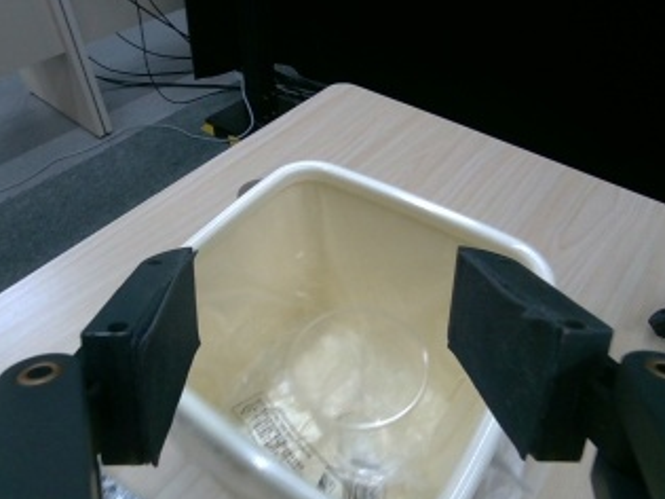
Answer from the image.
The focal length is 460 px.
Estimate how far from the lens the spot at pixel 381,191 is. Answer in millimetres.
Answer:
251 millimetres.
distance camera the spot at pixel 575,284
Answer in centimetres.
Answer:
41.4 centimetres.
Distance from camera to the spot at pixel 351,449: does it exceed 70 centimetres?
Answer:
No.
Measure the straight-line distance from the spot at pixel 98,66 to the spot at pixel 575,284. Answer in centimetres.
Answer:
212.7 centimetres.
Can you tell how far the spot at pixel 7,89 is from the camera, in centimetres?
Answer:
177.9 centimetres.
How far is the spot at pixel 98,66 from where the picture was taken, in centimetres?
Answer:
192.5 centimetres.
